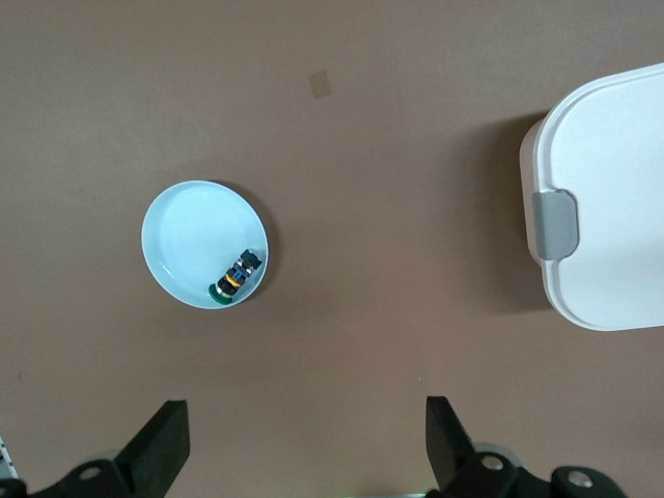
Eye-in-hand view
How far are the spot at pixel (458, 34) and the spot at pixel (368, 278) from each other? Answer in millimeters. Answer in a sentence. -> The distance of the spot at pixel (458, 34) from the spot at pixel (368, 278) is about 324 millimeters.
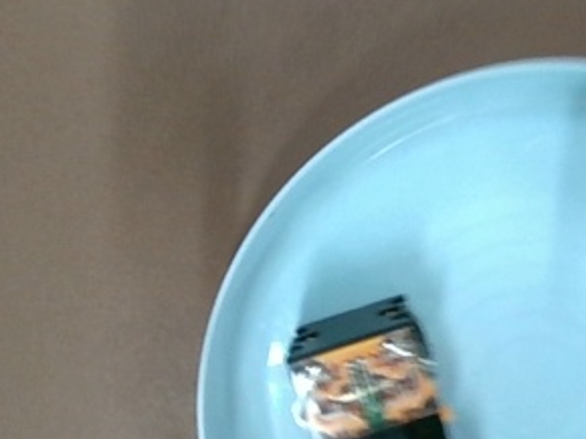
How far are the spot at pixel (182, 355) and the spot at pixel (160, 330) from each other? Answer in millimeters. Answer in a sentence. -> The distance of the spot at pixel (182, 355) from the spot at pixel (160, 330) is about 9 millimeters.
